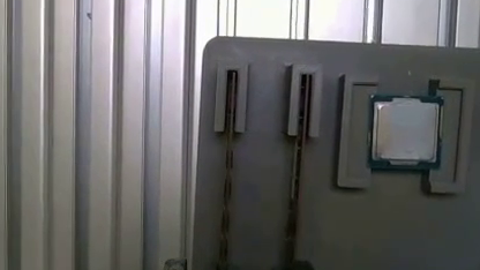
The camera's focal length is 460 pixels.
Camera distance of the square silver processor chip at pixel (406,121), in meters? ~0.23 meters
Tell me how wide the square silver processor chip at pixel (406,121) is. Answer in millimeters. ~33 millimeters
